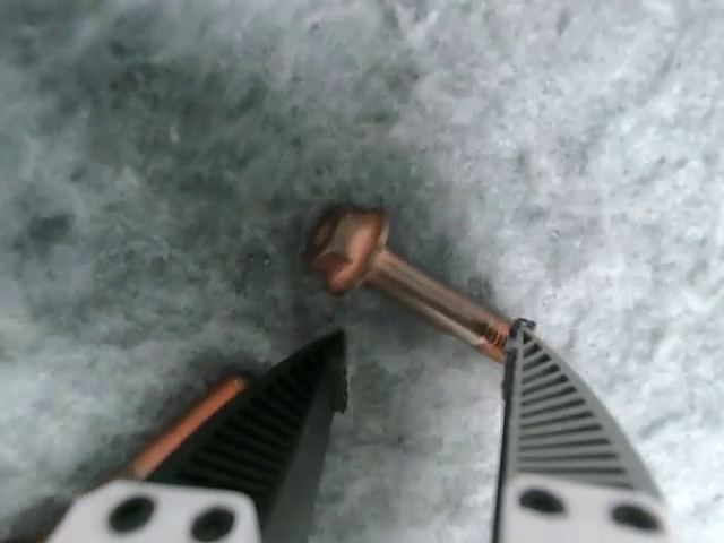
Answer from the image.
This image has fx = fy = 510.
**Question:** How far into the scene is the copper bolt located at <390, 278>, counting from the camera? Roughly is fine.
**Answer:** 0.11 m

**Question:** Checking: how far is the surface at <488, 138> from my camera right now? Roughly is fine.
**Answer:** 0.12 m

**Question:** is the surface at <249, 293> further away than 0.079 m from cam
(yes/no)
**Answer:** Yes

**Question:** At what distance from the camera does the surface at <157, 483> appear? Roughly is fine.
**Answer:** 0.08 m

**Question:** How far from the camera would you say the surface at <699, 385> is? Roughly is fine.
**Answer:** 0.15 m

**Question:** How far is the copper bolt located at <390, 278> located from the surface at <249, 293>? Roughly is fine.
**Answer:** 0.03 m

